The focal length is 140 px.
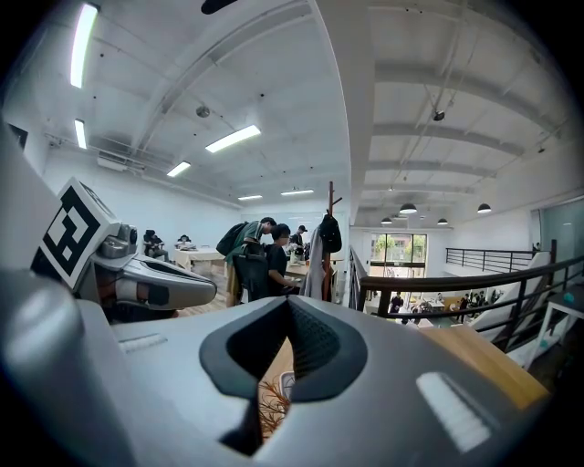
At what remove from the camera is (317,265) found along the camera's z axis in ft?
3.486

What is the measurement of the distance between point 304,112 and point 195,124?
2407mm

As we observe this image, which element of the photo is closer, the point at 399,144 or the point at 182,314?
the point at 182,314

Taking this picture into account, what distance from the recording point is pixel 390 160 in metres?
3.365

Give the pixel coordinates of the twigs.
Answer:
(273, 401)

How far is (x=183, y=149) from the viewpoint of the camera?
10.131ft

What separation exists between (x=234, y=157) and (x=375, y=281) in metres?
4.569

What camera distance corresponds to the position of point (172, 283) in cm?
10.5

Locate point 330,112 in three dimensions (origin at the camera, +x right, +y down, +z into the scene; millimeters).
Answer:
(777, -2262, 2140)

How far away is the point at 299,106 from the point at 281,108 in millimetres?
345

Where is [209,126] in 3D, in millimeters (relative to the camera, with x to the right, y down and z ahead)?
(-1846, -2350, 2433)

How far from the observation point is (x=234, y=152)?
11.682 ft

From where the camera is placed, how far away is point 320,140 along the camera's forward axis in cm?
298.0

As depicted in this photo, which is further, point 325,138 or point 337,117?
point 325,138

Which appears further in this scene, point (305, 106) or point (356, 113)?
point (305, 106)

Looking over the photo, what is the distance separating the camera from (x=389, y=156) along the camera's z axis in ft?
10.354

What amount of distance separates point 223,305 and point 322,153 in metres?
4.322

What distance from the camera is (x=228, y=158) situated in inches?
150.72
